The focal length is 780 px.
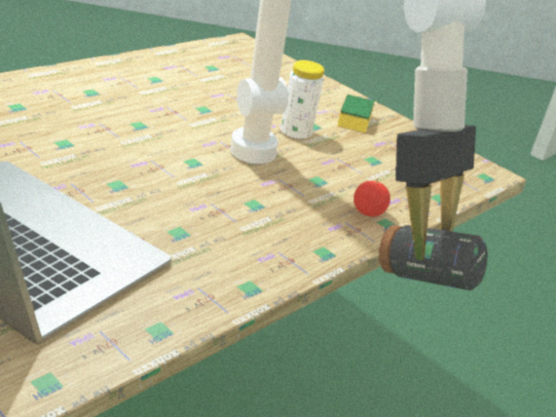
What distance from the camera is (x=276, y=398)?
1.952 metres

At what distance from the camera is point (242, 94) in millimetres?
1301

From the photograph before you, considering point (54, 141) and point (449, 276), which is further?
point (54, 141)

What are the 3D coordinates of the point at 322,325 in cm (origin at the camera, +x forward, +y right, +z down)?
(222.5, 12.9, 33.7)

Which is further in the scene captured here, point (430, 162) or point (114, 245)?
point (114, 245)

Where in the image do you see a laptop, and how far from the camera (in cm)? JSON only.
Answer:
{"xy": [51, 252], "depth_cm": 101.6}

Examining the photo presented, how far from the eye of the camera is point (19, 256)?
99.9 centimetres

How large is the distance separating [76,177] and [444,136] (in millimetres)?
599

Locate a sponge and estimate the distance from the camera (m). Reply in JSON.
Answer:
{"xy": [355, 113], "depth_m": 1.506}

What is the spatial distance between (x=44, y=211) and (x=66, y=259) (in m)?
0.118

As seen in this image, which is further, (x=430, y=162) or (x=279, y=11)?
(x=279, y=11)

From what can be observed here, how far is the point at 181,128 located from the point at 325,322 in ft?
3.302

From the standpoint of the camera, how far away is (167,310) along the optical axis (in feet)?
3.202

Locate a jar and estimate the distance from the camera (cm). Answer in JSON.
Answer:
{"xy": [440, 257], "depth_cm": 90.3}

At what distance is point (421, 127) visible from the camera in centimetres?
89.4

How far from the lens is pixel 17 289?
822 mm

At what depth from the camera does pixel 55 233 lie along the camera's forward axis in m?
1.054

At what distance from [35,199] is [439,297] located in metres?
1.603

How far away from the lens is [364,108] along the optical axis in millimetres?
1533

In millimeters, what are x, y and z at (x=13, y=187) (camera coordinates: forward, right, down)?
(1132, -386, -31)
